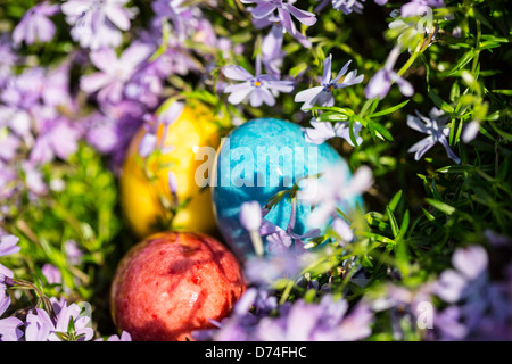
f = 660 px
the red easter egg @ (x=174, y=287) span across: 41 mm
width of the dyed egg @ (x=266, y=175): 42 mm
length (the phlox flower @ (x=332, y=191)): 17 mm
the dyed egg @ (x=266, y=175) range from camera: 208 mm
